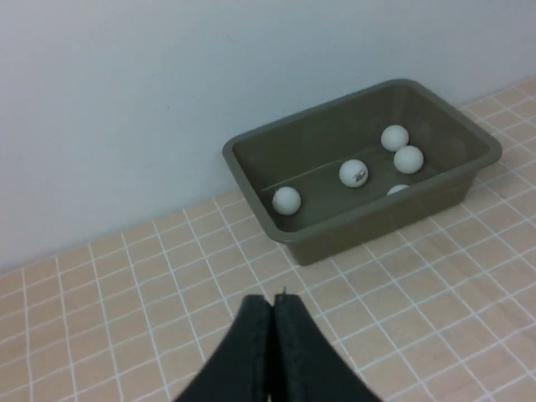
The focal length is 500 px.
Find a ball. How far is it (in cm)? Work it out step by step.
Location: (354, 171)
Opposite edges: (339, 173), (367, 173)
Size in the image = 367 - 339 = 28 px
Real size ≈ 3.9 cm
Depth = focal length × real size / size in the image = 500 × 3.9 / 28 = 69.6 cm
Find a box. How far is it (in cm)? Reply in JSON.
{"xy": [292, 152], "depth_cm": 74.2}
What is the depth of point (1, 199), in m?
0.66
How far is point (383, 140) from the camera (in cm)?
75.6
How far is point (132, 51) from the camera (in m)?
0.60
